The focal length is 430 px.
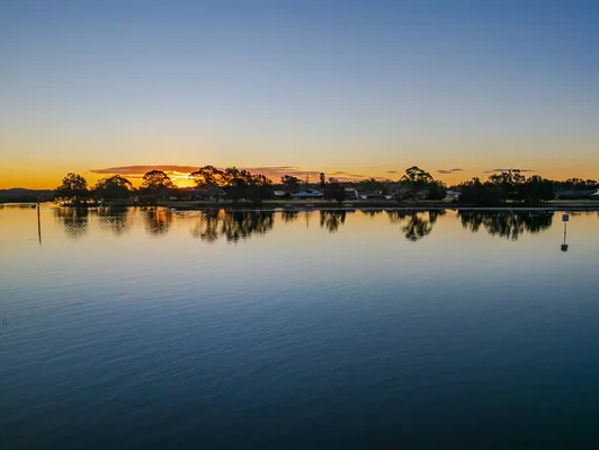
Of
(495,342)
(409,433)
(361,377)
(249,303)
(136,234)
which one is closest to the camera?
(409,433)

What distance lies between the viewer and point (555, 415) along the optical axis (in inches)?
364

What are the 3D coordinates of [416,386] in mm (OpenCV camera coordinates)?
(2877, 3973, 10635)

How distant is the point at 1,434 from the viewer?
28.9 ft

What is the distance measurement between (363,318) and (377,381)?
545 cm

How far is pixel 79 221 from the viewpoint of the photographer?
72.9 metres

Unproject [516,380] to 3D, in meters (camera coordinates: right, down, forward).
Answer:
(5.49, 3.94, 10.88)

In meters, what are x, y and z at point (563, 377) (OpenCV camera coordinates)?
(6.82, 3.93, 11.07)

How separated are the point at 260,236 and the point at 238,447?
38796mm

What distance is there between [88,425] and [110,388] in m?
1.69

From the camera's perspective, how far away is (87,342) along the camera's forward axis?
46.2ft

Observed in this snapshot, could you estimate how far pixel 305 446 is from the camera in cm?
829

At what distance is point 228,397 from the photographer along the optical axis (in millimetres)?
10212

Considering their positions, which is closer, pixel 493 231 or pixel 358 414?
pixel 358 414

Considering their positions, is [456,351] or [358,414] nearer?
[358,414]

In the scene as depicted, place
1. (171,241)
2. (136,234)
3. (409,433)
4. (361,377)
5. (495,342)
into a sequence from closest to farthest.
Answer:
(409,433), (361,377), (495,342), (171,241), (136,234)

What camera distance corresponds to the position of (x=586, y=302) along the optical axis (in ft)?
60.8

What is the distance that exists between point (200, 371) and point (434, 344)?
706 centimetres

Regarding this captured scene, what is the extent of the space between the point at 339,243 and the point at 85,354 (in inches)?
1155

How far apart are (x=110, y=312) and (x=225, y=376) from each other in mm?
8430

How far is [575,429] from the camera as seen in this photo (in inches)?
344

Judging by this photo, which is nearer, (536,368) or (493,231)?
(536,368)

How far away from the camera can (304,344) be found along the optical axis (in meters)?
13.6
